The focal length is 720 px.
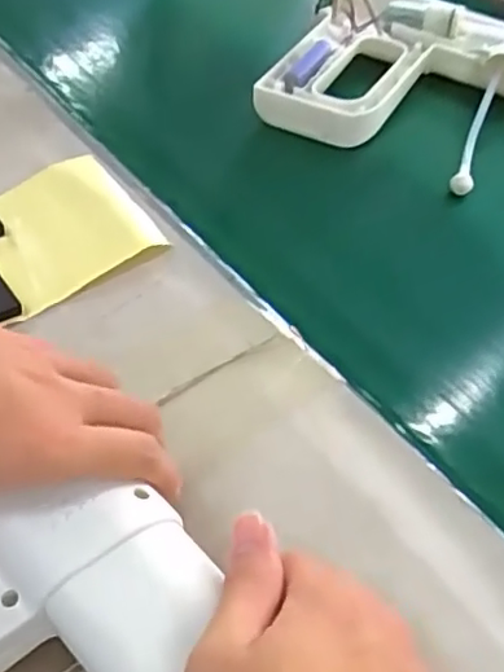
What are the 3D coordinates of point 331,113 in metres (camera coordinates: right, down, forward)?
(0.054, -0.151, 0.511)

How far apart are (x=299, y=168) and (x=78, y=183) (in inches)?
7.28

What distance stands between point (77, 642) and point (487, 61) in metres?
0.495

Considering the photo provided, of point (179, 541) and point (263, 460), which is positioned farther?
point (263, 460)

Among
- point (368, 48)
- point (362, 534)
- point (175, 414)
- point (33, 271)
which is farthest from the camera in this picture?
point (368, 48)

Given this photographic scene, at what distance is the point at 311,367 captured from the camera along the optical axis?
38.5 centimetres

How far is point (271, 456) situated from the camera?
0.347 meters

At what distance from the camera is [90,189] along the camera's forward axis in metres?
0.450

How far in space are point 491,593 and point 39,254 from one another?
29.7 cm

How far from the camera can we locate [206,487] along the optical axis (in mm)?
338

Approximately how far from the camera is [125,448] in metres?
0.265

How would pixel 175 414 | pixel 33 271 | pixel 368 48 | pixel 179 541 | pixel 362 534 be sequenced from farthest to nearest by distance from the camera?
pixel 368 48
pixel 33 271
pixel 175 414
pixel 362 534
pixel 179 541

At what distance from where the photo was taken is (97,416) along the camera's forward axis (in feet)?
0.878

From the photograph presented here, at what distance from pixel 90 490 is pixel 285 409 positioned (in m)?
0.128

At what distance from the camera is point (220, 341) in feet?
1.265

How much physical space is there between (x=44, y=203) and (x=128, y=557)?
0.862ft

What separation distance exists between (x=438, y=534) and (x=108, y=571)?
6.09 inches

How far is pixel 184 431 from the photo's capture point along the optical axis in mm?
356

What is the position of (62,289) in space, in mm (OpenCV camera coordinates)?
(-105, -25, 399)

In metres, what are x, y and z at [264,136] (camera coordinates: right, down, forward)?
(0.009, -0.145, 0.543)

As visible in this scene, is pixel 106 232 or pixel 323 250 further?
pixel 323 250

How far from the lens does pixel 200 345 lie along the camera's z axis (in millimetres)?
383
